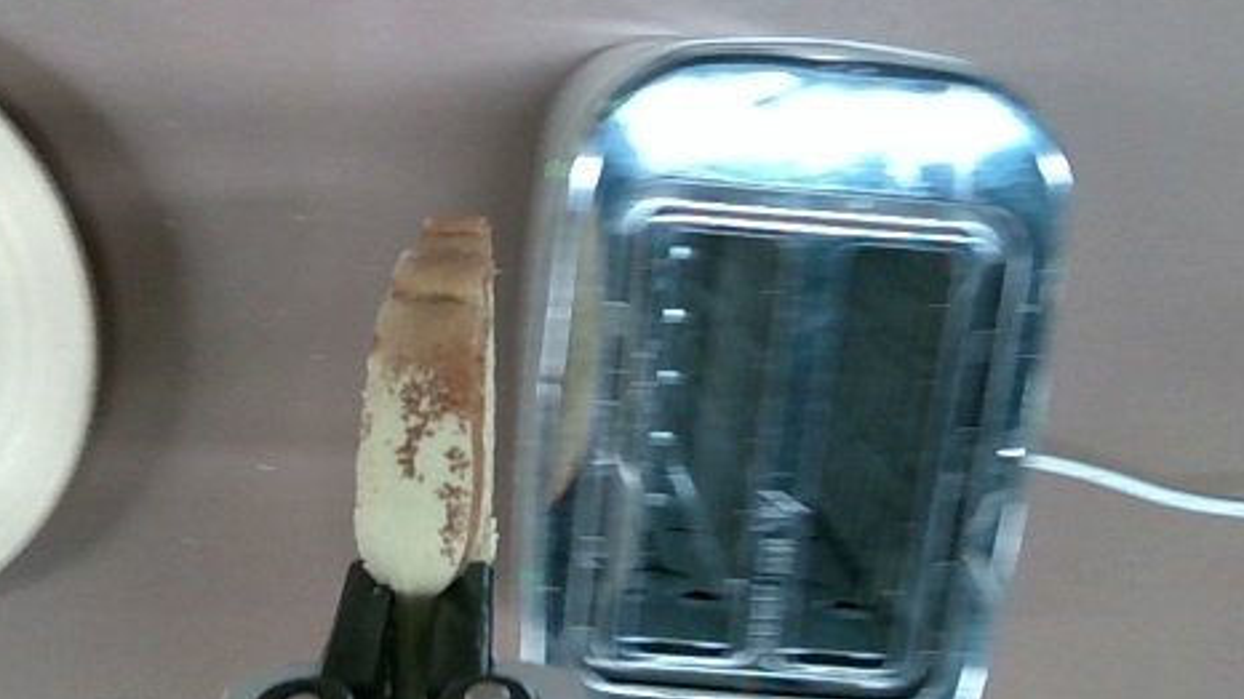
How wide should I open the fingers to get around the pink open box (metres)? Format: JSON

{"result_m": null}

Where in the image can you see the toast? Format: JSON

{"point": [428, 422]}

